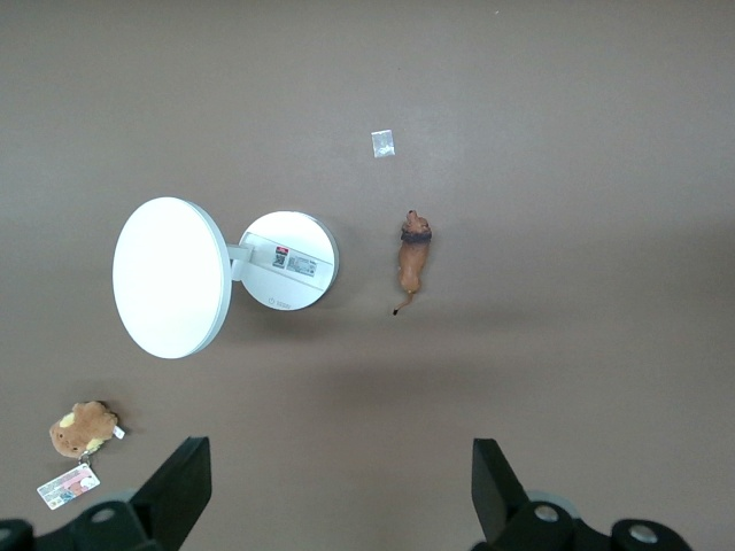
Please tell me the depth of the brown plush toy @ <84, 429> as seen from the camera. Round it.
Maybe 58 cm.

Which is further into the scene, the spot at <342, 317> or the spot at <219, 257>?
My answer is the spot at <342, 317>.

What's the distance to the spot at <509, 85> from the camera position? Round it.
Roughly 51 cm from the viewpoint.

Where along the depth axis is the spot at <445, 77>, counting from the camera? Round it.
Roughly 51 cm.

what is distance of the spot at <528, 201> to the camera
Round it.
53 cm from the camera.

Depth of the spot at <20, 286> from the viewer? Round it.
59 cm or so.

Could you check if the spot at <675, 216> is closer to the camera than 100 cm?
yes

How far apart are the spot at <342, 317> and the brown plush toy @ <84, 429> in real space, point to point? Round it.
My estimate is 37 cm.

